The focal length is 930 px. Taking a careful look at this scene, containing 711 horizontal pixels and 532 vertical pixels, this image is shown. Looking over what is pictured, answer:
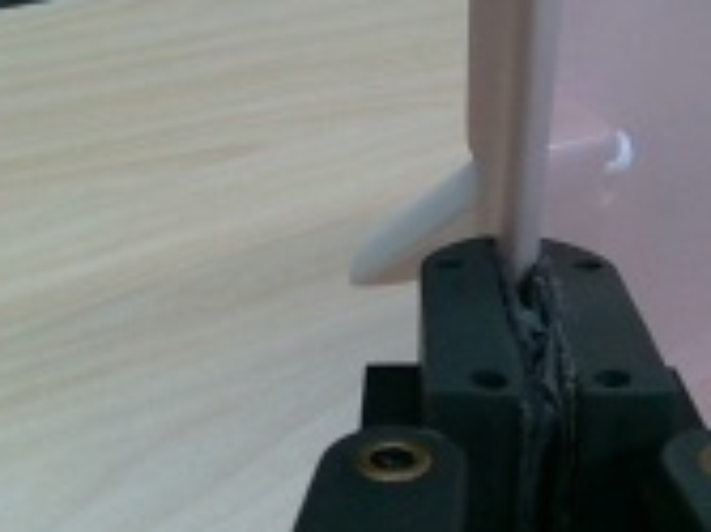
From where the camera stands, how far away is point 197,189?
37.0 cm

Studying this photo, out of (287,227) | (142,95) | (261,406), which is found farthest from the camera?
(142,95)

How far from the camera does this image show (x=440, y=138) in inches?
15.67

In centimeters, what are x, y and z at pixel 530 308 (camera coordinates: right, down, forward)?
(2.0, 0.5, 10.5)

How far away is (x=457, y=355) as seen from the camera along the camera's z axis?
8.7 cm

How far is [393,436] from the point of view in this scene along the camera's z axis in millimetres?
76

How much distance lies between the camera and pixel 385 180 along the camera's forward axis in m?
0.380

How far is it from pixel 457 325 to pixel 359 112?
0.320m

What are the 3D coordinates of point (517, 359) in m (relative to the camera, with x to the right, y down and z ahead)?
(0.016, 0.009, 0.087)

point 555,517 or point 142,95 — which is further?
point 142,95

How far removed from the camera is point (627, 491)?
0.259ft

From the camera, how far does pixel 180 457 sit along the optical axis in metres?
0.301

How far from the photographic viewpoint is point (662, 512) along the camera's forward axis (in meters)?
0.070

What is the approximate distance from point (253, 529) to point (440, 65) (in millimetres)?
233

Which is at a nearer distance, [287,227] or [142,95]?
[287,227]

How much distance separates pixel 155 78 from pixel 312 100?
68 mm

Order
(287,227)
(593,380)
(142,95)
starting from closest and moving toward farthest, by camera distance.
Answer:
1. (593,380)
2. (287,227)
3. (142,95)

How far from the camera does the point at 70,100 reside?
394 mm

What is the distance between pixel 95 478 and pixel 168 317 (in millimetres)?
63

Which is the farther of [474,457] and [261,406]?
[261,406]

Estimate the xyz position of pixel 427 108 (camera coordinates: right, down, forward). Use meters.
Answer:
(0.033, -0.070, 0.409)

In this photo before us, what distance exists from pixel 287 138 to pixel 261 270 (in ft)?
0.229

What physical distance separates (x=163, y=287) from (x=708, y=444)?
285 millimetres
